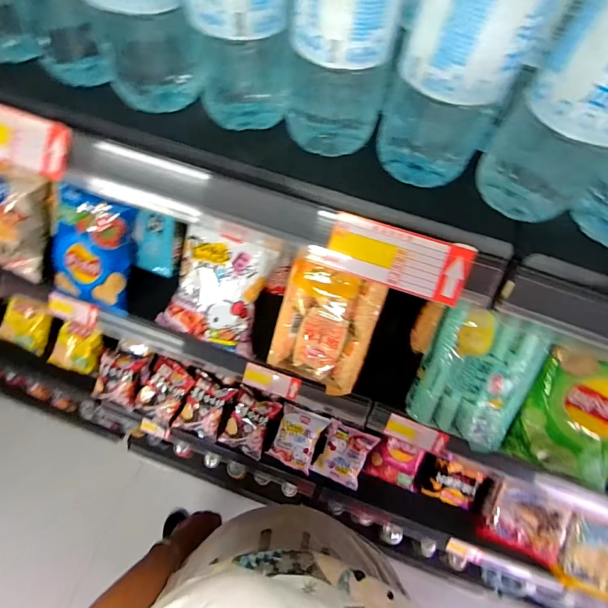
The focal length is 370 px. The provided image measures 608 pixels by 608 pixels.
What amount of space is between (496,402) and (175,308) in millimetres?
492

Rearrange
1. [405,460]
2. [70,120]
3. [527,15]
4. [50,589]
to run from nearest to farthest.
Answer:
[527,15] → [70,120] → [405,460] → [50,589]

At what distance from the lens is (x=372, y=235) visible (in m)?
0.249

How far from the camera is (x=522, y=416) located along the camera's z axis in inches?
21.21

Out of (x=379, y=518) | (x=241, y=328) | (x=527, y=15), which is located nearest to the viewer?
(x=527, y=15)

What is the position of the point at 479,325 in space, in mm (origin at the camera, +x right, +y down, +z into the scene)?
(234, 28, 496)

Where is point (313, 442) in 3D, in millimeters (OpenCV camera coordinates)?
(25, 384, 1032)

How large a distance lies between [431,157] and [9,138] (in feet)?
1.010

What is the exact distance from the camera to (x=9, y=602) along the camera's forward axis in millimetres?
1348

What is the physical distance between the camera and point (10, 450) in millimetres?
1506

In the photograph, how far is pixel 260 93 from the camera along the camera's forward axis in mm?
260

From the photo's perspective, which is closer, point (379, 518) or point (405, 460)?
point (405, 460)

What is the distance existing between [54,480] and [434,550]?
1.459 meters

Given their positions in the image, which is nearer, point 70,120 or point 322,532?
point 70,120

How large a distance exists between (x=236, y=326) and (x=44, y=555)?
152.6 cm

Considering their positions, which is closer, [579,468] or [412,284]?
[412,284]

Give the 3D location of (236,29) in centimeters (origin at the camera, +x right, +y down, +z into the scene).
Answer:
(-3.8, -15.6, 21.3)

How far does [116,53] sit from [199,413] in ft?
3.033

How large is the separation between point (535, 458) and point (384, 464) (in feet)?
1.775

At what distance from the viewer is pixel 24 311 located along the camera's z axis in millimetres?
1104

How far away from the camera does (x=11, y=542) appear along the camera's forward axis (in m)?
1.417

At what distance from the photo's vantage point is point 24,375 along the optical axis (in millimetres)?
1288

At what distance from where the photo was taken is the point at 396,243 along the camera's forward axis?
0.815 feet
